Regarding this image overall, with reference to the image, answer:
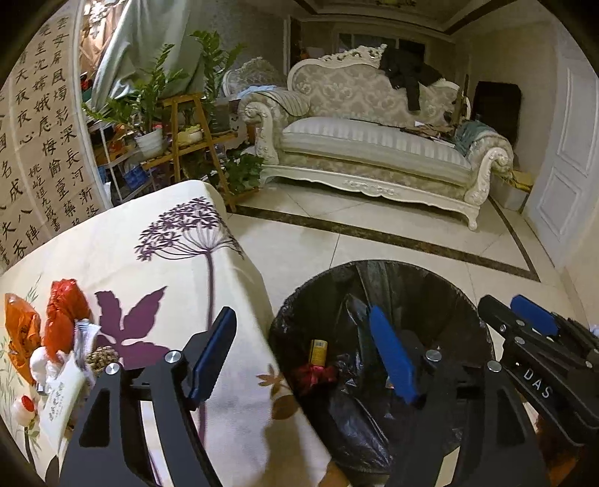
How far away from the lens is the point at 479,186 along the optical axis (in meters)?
1.139

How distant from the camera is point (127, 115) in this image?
760 mm

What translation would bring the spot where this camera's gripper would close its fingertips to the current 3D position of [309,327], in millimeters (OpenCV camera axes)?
(10, 66, 163)

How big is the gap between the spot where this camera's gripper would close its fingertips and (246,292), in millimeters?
74

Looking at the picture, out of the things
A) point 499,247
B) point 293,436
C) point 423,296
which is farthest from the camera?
point 499,247

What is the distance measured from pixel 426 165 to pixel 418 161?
5.7 centimetres

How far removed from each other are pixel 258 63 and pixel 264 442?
3989mm

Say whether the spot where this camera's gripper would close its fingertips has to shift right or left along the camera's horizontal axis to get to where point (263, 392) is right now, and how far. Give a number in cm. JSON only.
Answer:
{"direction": "left", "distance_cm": 2.4}

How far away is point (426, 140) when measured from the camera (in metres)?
1.182

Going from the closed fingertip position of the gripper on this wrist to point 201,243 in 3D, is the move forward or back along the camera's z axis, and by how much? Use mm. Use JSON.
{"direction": "forward", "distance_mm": 94}

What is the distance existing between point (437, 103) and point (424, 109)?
147 millimetres

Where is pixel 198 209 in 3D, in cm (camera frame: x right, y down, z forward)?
(-13.4, -5.4, 27.3)

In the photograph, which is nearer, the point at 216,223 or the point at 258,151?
the point at 216,223

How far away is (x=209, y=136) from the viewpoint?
103.2cm

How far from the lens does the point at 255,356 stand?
14.1 centimetres

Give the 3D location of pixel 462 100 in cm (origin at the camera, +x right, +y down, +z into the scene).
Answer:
(130.2, -122.3, 121.0)

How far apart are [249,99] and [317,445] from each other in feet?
5.533

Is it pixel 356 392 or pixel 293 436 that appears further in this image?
pixel 356 392

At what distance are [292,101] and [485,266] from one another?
173.3 centimetres

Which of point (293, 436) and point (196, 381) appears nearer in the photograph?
point (196, 381)

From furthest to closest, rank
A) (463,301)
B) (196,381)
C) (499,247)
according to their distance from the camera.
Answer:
(499,247)
(463,301)
(196,381)

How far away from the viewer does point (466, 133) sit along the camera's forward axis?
45.44 inches

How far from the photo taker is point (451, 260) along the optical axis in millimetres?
1113

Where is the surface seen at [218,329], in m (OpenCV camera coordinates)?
(-0.038, 0.035, 0.095)

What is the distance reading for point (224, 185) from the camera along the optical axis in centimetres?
128.6

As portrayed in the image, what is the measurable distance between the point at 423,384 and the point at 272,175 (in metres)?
1.636

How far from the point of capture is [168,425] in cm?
4.2
